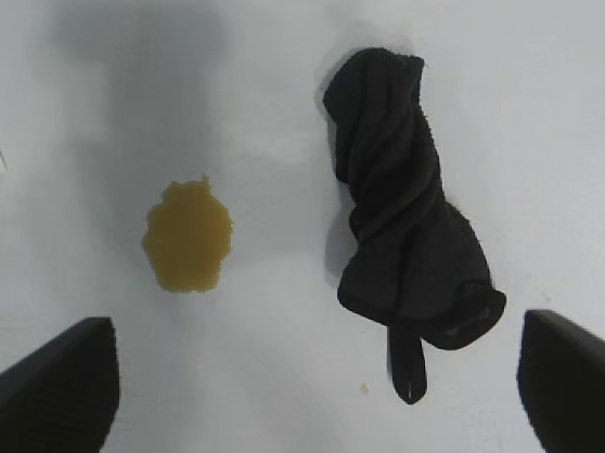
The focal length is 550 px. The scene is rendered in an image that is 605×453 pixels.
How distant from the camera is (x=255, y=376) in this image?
29.0cm

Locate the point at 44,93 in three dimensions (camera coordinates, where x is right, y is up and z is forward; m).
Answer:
(-0.138, 0.072, 0.302)

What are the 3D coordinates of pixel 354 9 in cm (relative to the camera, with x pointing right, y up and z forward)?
(2.5, 10.4, 26.4)

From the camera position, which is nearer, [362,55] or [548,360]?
[548,360]

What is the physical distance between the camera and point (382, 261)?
0.241m

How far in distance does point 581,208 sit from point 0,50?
0.307 m

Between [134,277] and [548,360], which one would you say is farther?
[134,277]

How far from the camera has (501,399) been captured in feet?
0.865

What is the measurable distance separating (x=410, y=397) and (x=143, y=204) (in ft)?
0.544

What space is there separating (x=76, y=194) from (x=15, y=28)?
0.314ft

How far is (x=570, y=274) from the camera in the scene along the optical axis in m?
0.252

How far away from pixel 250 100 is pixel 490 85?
11.5 centimetres

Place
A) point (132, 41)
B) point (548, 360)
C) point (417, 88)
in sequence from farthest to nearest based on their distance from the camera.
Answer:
point (132, 41) → point (417, 88) → point (548, 360)

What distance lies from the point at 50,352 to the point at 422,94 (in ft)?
0.676

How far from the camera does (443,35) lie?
25.6cm

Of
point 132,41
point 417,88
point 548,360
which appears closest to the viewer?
point 548,360

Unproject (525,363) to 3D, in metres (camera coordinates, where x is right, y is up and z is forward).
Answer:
(0.047, -0.029, 0.120)

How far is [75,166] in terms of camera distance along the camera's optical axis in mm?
301

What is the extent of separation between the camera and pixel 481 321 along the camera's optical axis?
24.7 cm

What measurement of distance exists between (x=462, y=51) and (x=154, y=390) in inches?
9.14

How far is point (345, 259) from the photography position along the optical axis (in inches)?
10.81

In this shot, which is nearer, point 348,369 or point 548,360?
point 548,360

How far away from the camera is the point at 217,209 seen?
0.286 m
